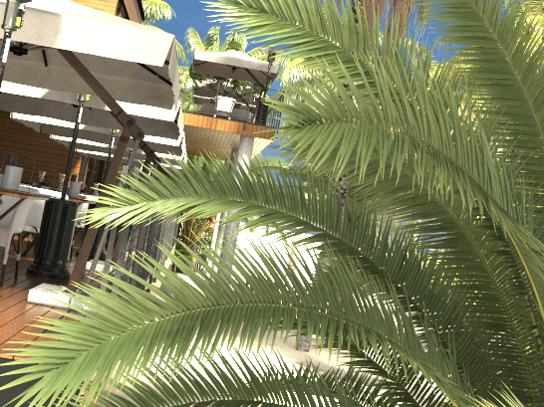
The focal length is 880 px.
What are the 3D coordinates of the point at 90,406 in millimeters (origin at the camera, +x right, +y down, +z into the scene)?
(-753, 836, 3723)

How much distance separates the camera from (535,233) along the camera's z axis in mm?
4085

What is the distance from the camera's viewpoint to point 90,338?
9.61 feet

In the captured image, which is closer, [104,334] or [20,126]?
[104,334]

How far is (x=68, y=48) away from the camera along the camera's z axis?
5.33 meters

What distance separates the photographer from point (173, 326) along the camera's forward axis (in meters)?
3.01

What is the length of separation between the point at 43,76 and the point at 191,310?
5109 millimetres

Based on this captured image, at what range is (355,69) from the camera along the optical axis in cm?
385

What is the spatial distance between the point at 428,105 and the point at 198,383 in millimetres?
1632

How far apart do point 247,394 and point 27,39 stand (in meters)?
2.75

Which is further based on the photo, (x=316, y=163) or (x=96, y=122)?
(x=96, y=122)

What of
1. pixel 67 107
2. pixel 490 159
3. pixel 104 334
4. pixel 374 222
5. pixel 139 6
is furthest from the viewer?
pixel 139 6

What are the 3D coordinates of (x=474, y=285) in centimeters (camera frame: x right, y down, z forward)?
(103, 41, 461)

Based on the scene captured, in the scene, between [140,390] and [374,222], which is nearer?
[140,390]

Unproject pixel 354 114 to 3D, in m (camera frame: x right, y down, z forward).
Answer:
(0.24, -0.26, 2.59)

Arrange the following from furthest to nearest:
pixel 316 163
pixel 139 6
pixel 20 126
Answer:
pixel 139 6 → pixel 20 126 → pixel 316 163

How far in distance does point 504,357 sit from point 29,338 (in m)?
2.46

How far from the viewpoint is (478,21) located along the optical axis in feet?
15.2

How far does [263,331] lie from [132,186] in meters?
1.70

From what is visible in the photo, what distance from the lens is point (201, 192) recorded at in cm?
443

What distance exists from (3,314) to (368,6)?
14.6m

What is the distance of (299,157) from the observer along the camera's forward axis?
5.68 meters

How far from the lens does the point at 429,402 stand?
450cm
